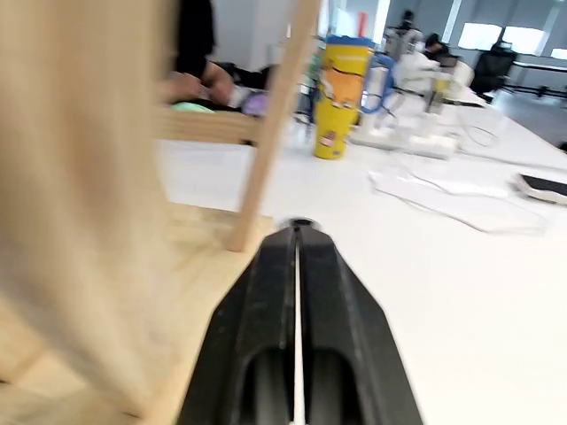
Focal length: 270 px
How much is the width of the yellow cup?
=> About 3.0 in
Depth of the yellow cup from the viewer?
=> About 17.1 in
